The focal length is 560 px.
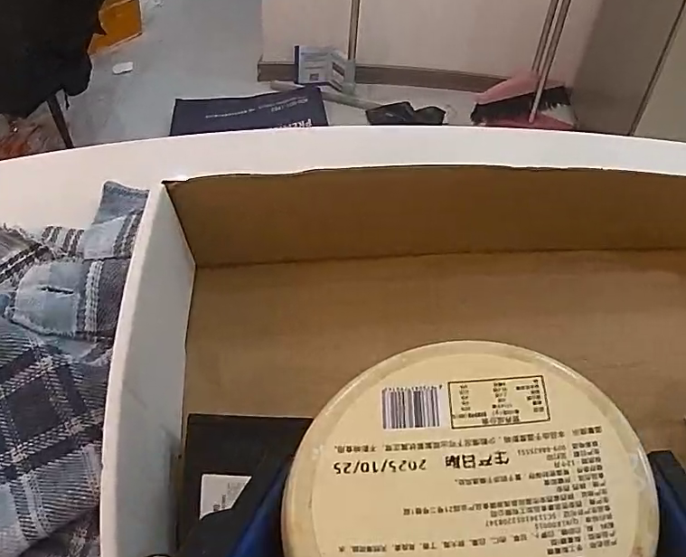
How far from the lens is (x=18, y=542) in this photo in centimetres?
12.8

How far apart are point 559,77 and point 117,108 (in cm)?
131.1

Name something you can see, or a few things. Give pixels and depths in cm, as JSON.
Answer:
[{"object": "round cream tin", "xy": [471, 514], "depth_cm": 8.2}, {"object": "open cardboard box", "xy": [471, 216], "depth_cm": 17.4}]

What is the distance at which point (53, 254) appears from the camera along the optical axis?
0.185 metres

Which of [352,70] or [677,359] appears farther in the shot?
[352,70]

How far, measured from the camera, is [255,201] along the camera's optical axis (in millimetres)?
163

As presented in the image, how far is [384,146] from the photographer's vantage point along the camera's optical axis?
24.3 cm

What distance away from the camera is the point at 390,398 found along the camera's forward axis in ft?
0.320

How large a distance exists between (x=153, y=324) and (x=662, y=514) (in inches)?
4.86

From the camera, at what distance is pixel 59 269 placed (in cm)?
17.8

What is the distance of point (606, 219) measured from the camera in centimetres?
17.7

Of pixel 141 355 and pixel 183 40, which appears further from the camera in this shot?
pixel 183 40

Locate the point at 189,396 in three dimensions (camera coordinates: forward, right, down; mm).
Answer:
(154, -45, 33)

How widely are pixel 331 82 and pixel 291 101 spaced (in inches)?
5.16

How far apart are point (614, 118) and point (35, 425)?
1.382 meters

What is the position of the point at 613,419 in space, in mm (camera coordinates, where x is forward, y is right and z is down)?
(88, 48, 25)

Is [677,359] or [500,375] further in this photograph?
[677,359]

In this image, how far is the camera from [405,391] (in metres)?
0.098
